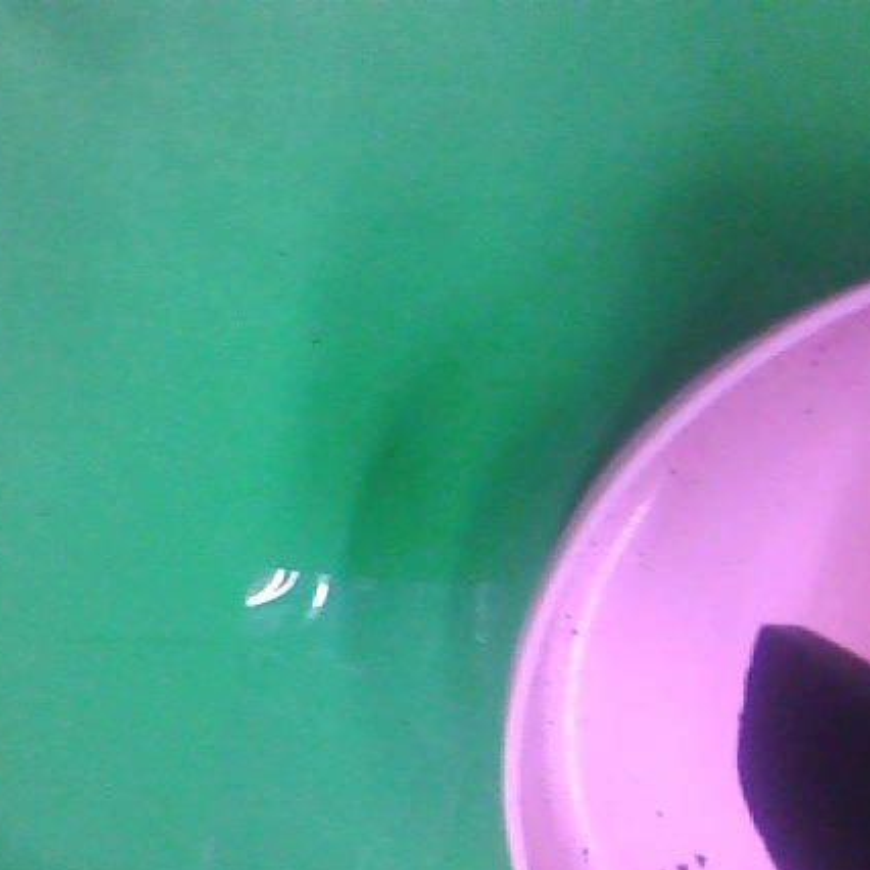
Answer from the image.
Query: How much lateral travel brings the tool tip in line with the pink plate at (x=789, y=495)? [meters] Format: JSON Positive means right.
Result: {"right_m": 0.101}
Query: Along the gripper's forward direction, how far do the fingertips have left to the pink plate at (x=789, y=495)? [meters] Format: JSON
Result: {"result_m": 0.099}
